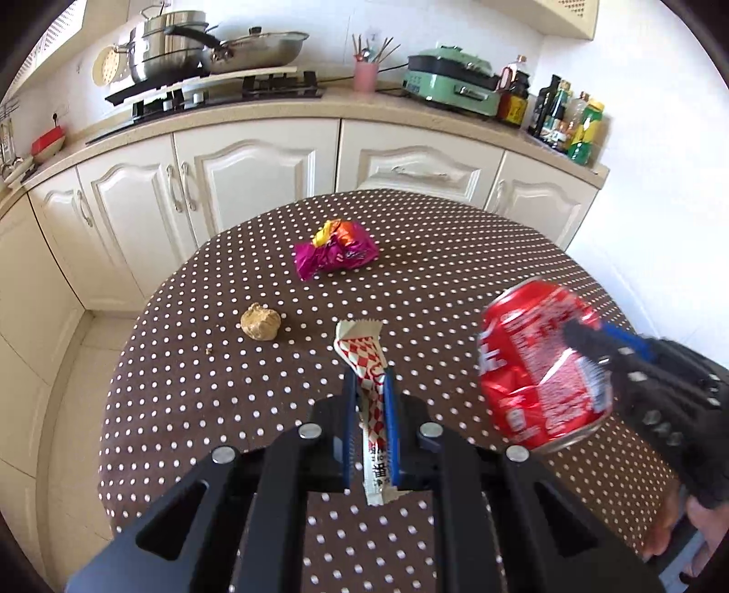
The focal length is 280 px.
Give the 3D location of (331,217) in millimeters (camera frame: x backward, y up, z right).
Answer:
(-304, 87, -37)

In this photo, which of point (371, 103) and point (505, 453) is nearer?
point (505, 453)

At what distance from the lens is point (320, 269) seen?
235mm

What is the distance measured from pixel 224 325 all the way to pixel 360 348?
12.1 cm

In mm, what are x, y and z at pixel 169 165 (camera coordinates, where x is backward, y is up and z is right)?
(-520, 331, -486)

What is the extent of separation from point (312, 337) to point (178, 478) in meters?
0.134

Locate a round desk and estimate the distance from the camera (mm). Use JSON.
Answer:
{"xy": [455, 255], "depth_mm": 284}

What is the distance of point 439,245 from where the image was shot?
0.963 ft

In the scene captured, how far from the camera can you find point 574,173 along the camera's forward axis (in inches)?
23.62

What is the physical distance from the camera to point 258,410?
15.2cm

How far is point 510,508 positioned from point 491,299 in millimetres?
220

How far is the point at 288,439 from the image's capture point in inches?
2.80

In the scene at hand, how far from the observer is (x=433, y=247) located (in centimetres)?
28.8

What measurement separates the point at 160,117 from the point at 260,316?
0.694m

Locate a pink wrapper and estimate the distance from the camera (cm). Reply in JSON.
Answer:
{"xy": [335, 250], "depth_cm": 23.2}

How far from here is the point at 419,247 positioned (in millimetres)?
285

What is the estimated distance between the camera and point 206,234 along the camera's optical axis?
2.281 feet

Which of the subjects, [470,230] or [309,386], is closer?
[309,386]

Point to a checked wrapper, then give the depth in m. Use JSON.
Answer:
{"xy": [364, 360], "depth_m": 0.121}

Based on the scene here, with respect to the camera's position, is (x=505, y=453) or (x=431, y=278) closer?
(x=505, y=453)
